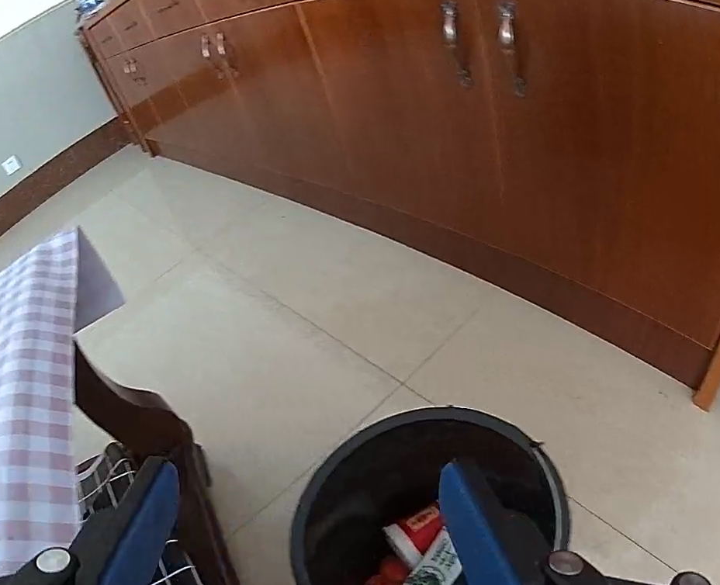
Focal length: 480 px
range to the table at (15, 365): 30.8 cm
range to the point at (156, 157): 208.9 cm
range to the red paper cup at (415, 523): 50.2 cm
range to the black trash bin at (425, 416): 44.6 cm
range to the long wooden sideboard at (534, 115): 58.6 cm
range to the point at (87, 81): 215.4 cm
